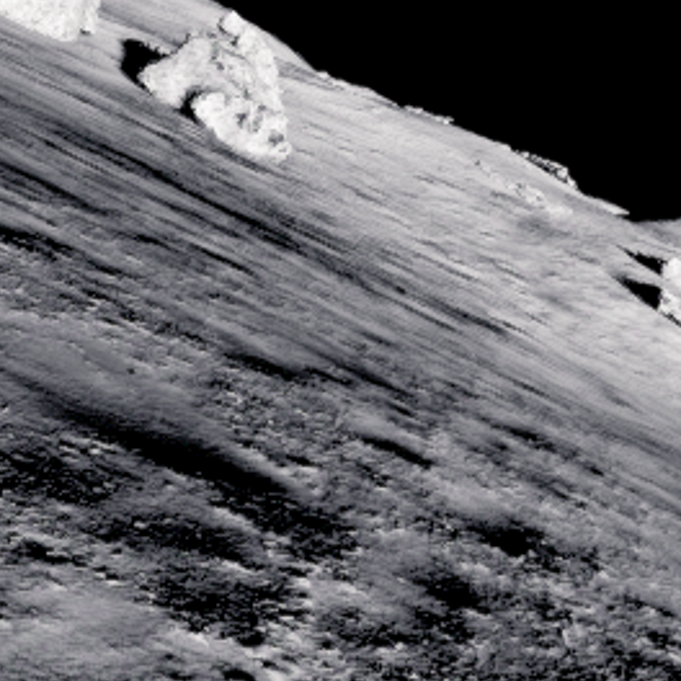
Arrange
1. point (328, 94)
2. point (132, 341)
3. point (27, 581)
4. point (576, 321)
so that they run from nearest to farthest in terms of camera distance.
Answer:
point (27, 581) → point (132, 341) → point (576, 321) → point (328, 94)

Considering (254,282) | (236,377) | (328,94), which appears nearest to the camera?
(236,377)

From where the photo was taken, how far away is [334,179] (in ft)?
99.2

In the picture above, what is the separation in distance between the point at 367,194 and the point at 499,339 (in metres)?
13.6

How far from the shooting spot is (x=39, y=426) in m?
3.20

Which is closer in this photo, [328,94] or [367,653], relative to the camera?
[367,653]

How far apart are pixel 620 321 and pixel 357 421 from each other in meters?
29.8

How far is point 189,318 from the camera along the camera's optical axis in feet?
20.8

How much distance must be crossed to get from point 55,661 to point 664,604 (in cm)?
468

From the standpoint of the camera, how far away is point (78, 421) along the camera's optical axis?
3.45 meters

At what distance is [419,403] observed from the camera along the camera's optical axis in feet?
25.5

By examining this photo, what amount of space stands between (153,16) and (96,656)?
50.6m

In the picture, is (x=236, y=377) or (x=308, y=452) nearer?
(x=308, y=452)

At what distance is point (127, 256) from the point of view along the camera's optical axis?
286 inches

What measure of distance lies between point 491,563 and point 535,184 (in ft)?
160

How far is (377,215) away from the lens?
2857 centimetres

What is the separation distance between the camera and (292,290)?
1045 centimetres

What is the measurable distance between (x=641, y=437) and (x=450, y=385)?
6611 millimetres

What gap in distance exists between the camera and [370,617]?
315cm

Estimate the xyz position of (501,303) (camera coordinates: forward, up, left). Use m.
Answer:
(26.52, 1.12, -4.99)

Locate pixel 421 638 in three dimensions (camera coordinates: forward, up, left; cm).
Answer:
(321, -117, -31)

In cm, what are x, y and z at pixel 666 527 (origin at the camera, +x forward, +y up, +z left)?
(822, -184, -316)

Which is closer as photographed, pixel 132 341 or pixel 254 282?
pixel 132 341
